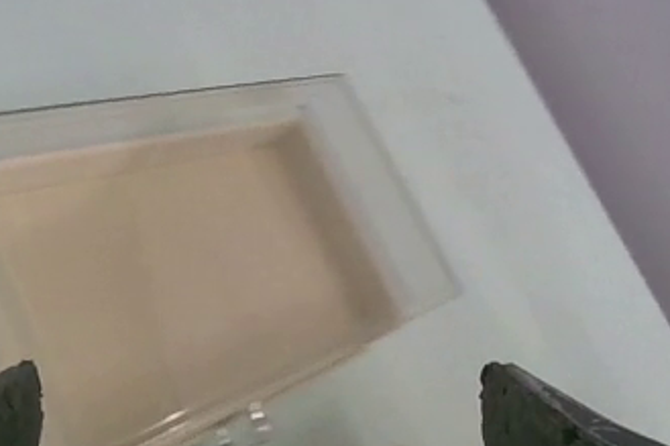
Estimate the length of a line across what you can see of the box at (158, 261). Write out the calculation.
Actual size ≈ 14.5 cm
Edges: (84, 104), (232, 417)
Size in pixels = sqrt((232 - 84)^2 + (417 - 104)^2) = 346 px
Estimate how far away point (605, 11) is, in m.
0.82
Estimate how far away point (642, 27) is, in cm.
80.5
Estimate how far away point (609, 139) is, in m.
0.85
